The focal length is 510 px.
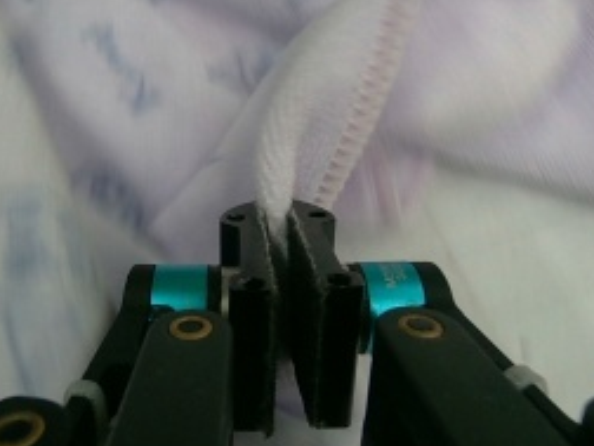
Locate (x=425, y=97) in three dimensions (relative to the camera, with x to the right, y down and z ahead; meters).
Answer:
(0.035, -0.034, 0.148)

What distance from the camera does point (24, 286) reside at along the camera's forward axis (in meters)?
0.11

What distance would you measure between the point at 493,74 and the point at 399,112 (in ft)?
0.11

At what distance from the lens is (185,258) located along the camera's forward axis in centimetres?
12.6

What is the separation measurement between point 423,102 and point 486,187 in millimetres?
28

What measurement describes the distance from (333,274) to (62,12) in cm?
14.5

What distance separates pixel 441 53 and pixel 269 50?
53 millimetres

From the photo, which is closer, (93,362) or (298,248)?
(93,362)

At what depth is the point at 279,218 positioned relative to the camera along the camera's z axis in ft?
0.35

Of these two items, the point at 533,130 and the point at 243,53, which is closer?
the point at 533,130

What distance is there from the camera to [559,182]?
0.15 m

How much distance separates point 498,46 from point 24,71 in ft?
0.49

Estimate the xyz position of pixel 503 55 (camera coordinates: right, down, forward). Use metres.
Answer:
(0.059, -0.049, 0.161)

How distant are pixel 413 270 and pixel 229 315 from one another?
3.3 cm

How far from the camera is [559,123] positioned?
0.15 metres

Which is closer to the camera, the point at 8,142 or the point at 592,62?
the point at 8,142

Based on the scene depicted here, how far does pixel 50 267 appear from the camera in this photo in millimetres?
113

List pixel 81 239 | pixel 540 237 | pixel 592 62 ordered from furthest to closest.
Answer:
pixel 592 62
pixel 540 237
pixel 81 239

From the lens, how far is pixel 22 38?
0.532ft

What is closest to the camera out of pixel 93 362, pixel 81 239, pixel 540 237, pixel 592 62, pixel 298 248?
pixel 93 362

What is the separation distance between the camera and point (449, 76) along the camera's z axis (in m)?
0.15

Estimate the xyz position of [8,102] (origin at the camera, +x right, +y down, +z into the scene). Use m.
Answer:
(-0.090, -0.038, 0.148)

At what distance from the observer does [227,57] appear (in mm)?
168
